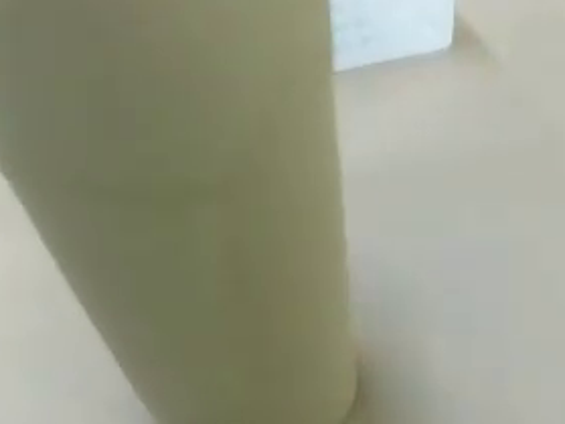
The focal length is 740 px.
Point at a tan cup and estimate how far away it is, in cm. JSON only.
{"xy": [126, 15], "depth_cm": 10.5}
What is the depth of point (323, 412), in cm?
20.6
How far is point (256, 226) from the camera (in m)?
0.146
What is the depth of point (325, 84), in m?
0.144
